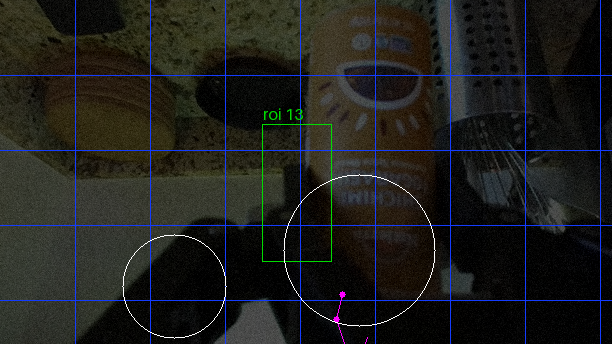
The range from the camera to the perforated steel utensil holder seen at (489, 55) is 0.41 m.
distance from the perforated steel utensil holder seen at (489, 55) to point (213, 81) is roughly 0.39 m
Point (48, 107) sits 0.62 m from the camera.
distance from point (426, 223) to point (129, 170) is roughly 0.69 m
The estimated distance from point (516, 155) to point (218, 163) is 0.43 m.
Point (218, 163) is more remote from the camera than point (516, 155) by 0.27 m.
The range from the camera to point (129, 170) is 0.75 m.
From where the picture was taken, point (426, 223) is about 0.15 m away.
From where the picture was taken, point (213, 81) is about 0.66 m away.
